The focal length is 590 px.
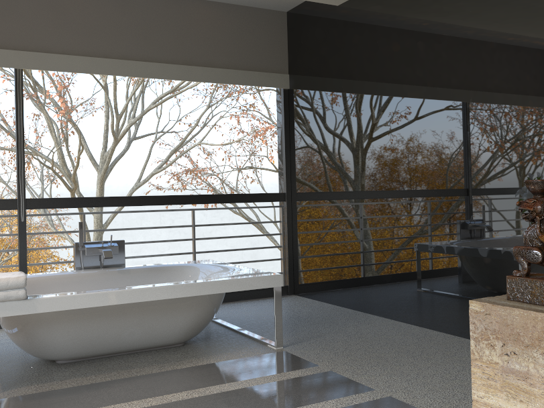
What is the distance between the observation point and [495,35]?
152 inches

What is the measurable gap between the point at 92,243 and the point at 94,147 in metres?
2.45

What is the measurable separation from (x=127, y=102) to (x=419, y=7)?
548 inches

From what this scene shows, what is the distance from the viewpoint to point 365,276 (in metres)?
5.19

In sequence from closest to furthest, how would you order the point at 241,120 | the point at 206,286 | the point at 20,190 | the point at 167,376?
the point at 167,376, the point at 206,286, the point at 20,190, the point at 241,120

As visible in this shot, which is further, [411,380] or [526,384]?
[411,380]

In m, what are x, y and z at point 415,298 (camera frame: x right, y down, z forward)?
(1.12, 0.74, 4.64)

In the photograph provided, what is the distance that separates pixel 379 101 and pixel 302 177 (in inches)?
55.0

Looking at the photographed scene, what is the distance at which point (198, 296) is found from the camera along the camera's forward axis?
4.02 meters

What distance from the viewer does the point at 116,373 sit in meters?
3.60

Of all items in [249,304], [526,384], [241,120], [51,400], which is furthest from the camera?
[241,120]

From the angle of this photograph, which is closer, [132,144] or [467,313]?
[467,313]

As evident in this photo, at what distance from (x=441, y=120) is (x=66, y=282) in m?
3.03

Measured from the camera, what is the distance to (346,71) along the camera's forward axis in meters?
5.35

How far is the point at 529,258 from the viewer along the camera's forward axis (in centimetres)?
173

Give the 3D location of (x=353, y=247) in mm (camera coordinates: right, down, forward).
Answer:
(730, 394, 5346)

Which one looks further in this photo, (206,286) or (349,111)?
(349,111)

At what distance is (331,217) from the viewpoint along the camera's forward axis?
5634 millimetres

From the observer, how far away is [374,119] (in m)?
5.02

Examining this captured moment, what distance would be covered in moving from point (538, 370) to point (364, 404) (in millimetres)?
1460

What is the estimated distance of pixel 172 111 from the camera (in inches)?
299

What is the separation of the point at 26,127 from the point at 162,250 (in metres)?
2.10

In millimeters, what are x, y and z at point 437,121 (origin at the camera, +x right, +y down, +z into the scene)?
(1223, -612, 4361)
